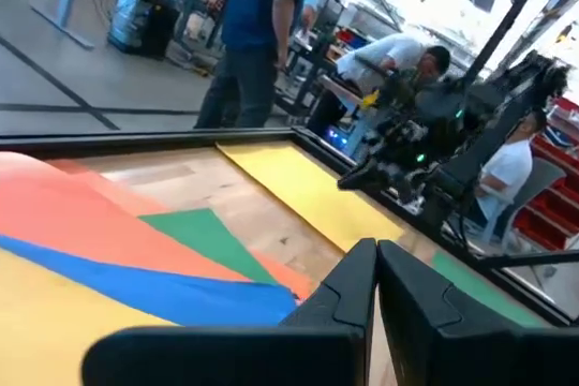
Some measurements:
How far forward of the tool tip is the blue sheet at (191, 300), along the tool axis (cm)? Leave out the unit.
13.1
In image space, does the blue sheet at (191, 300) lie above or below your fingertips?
below
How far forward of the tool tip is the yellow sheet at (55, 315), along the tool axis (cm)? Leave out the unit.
7.6
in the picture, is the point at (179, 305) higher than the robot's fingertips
no
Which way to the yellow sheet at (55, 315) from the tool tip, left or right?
left
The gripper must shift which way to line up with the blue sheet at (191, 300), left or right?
left
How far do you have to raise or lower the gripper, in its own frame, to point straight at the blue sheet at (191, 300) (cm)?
down: 11.6
